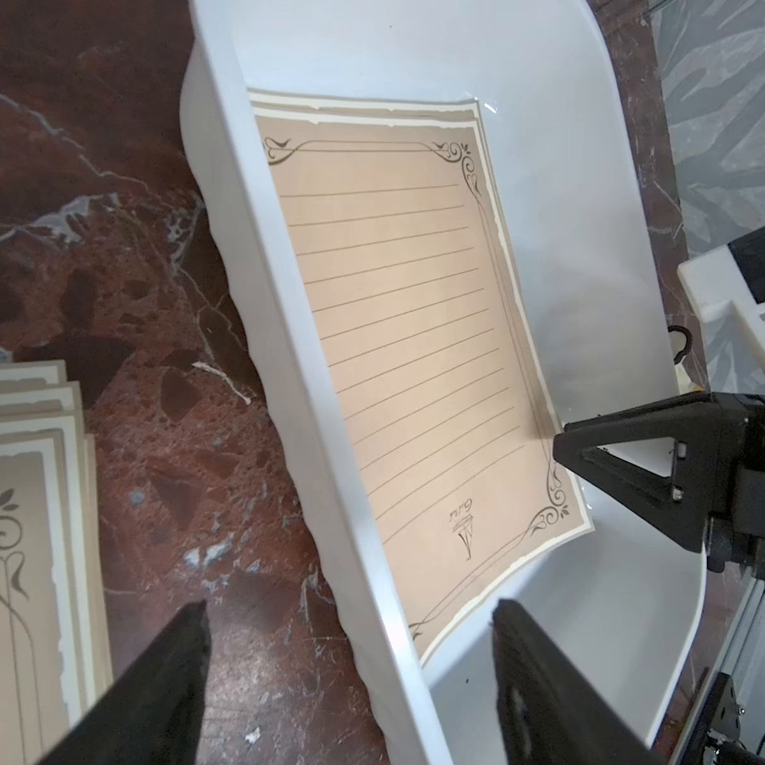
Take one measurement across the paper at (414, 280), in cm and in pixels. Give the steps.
Actual size ≈ 26.2 cm
Edges: (362, 102), (503, 579)
Size in pixels = √((503 - 362)² + (579 - 102)²) = 497 px
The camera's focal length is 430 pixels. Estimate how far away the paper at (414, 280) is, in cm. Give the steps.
Depth = focal length · actual size / size in pixels = 430 · 26.2 / 497 = 22.7 cm
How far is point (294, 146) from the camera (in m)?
0.19
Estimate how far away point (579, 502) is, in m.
0.30
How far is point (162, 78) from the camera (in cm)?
16.5
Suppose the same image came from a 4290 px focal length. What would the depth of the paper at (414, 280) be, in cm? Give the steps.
Depth = focal length · actual size / size in pixels = 4290 · 26.2 / 497 = 226.2 cm
